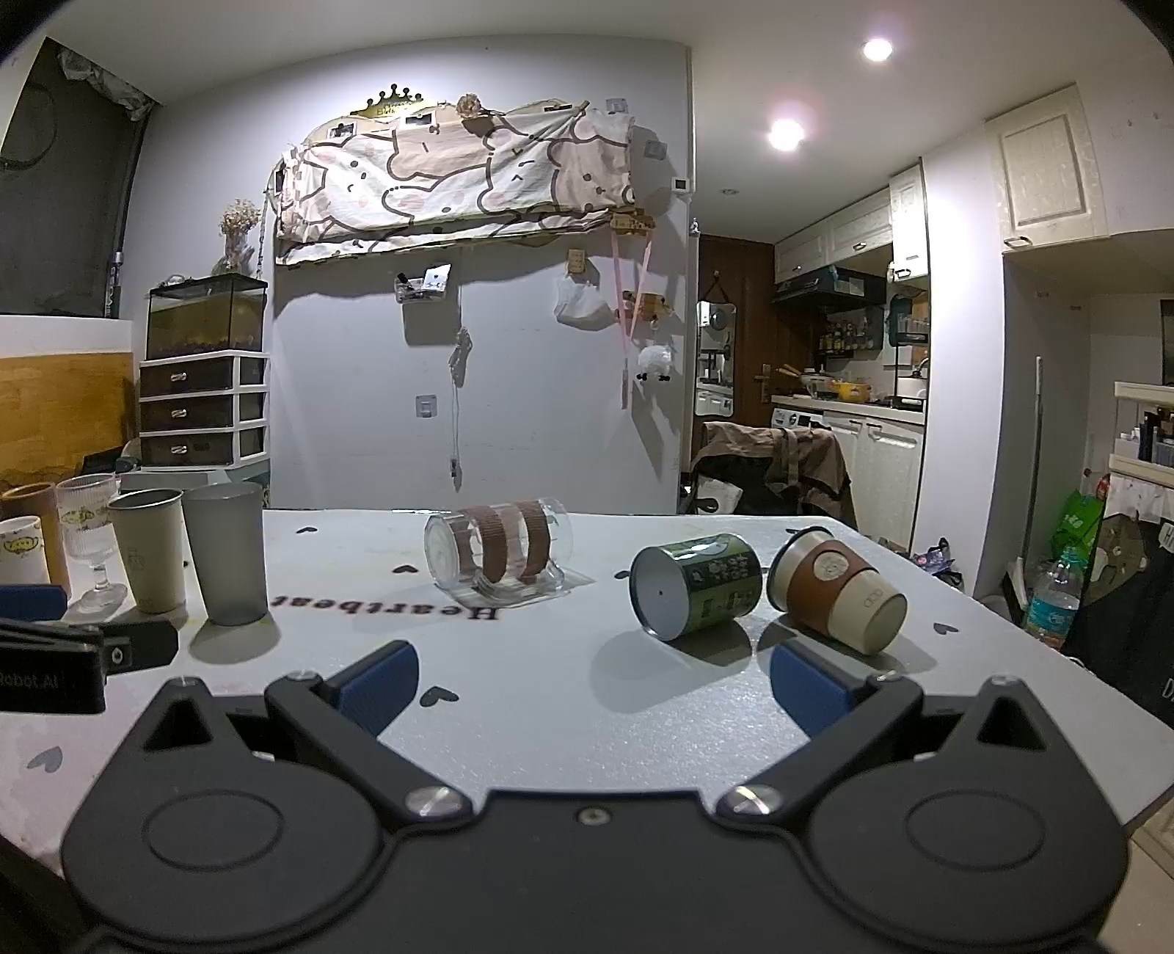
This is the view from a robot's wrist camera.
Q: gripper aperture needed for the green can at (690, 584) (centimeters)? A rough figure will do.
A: 7 cm or so.
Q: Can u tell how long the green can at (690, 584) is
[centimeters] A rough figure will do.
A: 11 cm, roughly.
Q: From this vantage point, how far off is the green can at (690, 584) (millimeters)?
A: Estimated at 382 mm.
